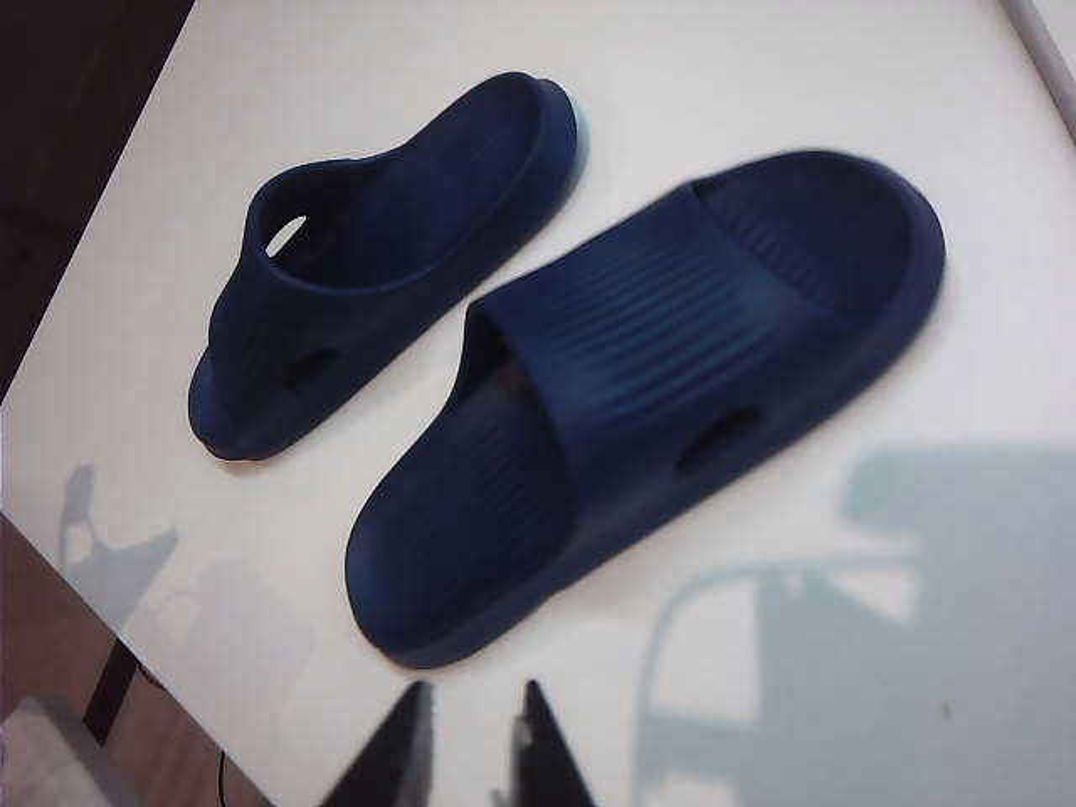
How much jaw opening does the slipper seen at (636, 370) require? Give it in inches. 4 in
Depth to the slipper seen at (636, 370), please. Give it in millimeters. 251 mm
